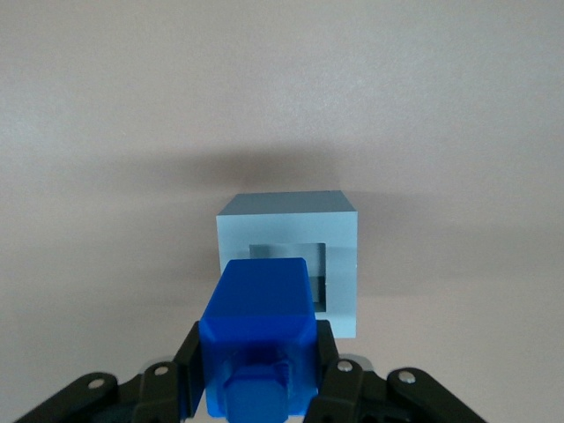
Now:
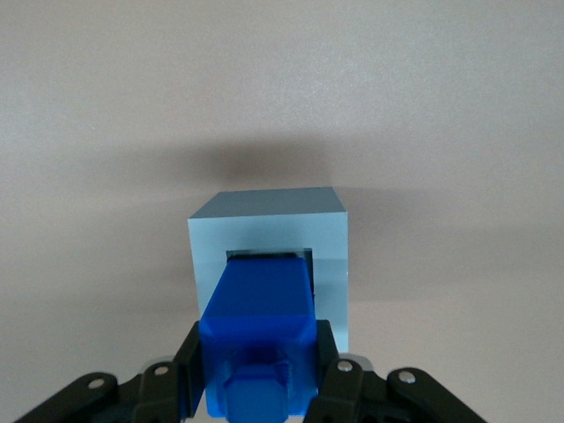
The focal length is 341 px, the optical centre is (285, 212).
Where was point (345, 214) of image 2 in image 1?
[356, 214]
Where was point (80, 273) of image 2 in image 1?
[105, 267]
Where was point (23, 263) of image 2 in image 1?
[53, 257]
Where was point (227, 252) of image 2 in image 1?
[250, 246]
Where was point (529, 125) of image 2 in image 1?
[518, 138]
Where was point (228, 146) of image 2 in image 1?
[247, 152]
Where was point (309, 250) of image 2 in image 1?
[323, 247]
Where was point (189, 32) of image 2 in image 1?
[215, 49]
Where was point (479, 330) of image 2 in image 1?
[473, 324]
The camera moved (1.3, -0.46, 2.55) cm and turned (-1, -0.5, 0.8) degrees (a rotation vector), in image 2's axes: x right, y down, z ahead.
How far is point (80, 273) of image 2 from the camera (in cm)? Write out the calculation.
Match in image 1: (105, 267)
Lens distortion: small
Without the rotation = (105, 267) rotated by (1, 0.5, -0.8) degrees = (110, 263)
Disparity in x = 110 - 80 = 30 px
Pixels from centre = 110 - 285 = -175 px
Depth = (focal length × move right - pixels from centre × move ahead) / disparity = (341 × 1.3 - (-175) × 2.55) / 30 = (443.3 - (-446.25)) / 30 = 889.55 / 30 = 29.7 cm
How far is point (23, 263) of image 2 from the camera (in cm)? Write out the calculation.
Match in image 1: (53, 257)
Lens distortion: small
Without the rotation = (53, 257) rotated by (1, 0.5, -0.8) degrees = (58, 254)
Disparity in x = 58 - 23 = 35 px
Pixels from centre = 58 - 285 = -227 px
Depth = (focal length × move right - pixels from centre × move ahead) / disparity = (341 × 1.3 - (-227) × 2.55) / 35 = (443.3 - (-578.85)) / 35 = 1022.15 / 35 = 29.2 cm
